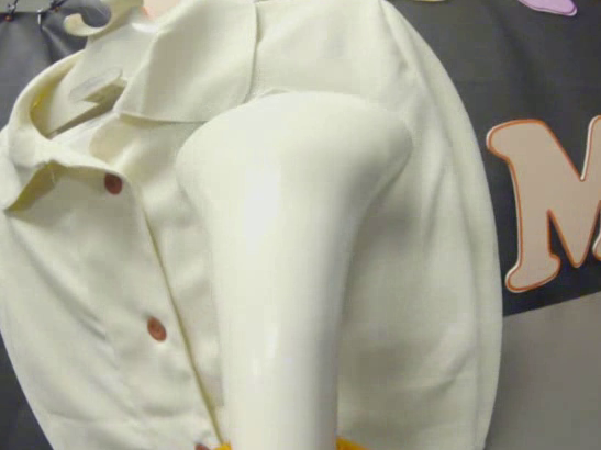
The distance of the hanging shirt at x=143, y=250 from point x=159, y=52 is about 134 millimeters.
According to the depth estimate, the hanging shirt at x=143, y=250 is 178 millimeters from the camera.
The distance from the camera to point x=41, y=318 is 197 millimeters.
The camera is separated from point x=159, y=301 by 177 millimeters.
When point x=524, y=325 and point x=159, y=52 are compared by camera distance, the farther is point x=524, y=325.
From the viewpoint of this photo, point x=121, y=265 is 182 millimeters away.
